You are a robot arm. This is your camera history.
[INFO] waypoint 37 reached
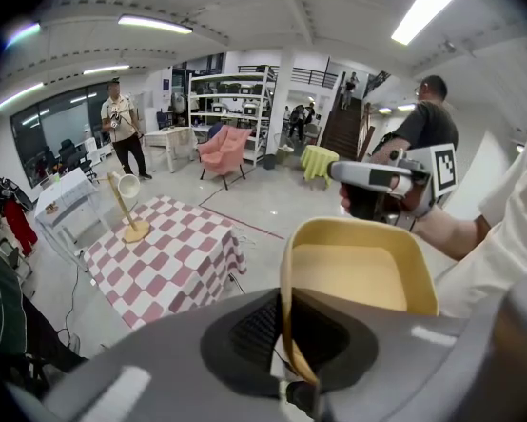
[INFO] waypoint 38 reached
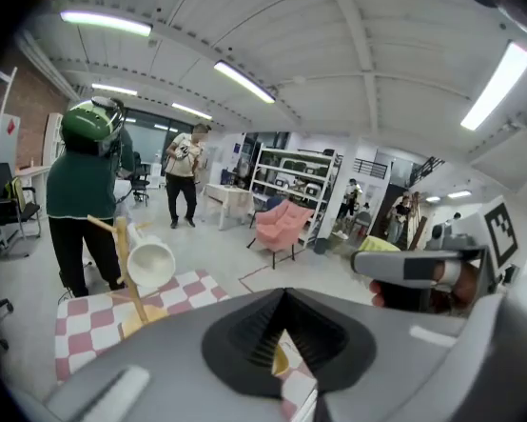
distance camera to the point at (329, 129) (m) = 2.93
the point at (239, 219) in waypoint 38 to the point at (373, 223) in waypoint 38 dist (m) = 4.20
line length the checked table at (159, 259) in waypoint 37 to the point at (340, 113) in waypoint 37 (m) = 6.66
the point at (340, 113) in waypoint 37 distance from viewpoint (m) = 4.59
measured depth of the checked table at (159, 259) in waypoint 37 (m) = 0.54
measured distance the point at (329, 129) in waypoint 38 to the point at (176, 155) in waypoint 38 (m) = 3.16
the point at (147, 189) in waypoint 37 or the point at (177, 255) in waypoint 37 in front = point at (177, 255) in waypoint 37
